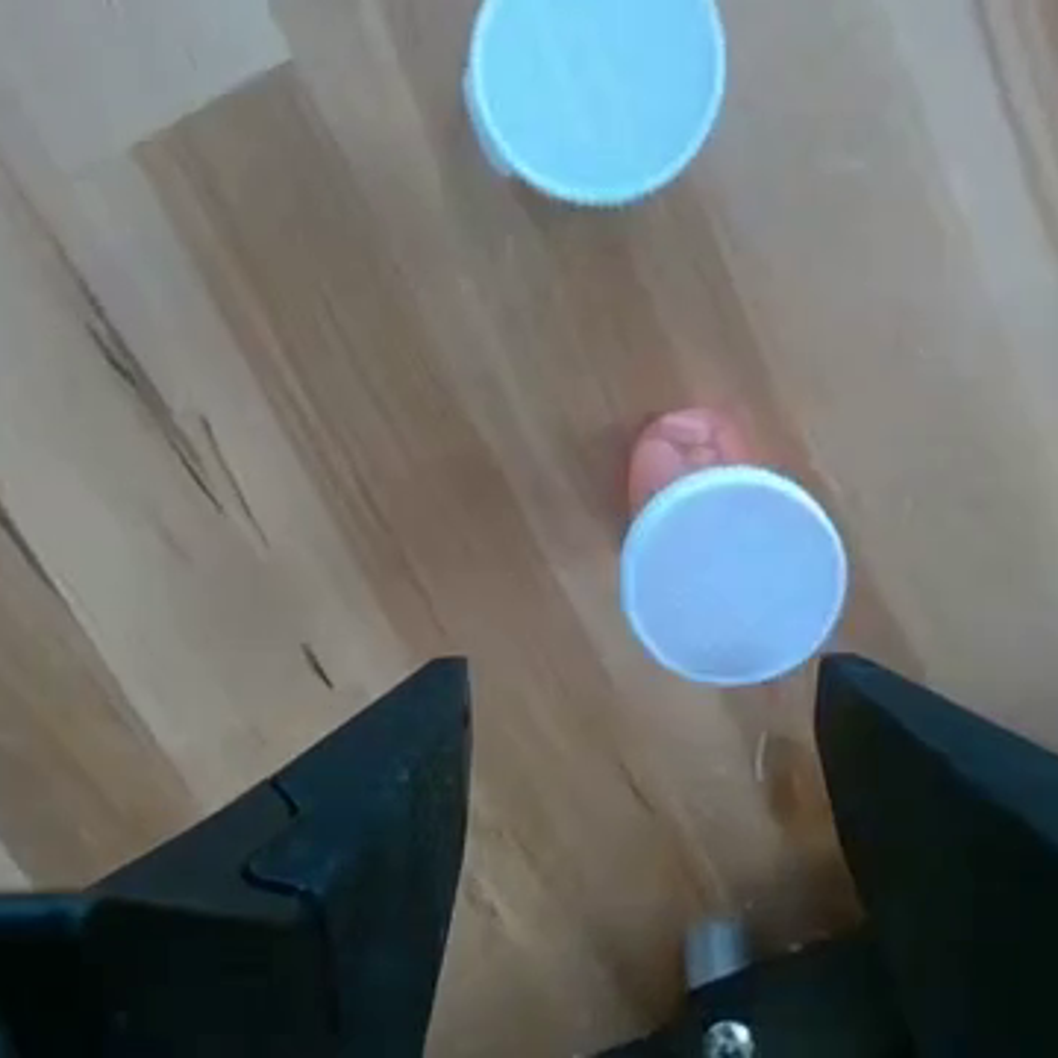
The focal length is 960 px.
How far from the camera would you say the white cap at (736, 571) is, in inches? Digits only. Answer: 4.4
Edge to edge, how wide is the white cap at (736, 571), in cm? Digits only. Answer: 2.6
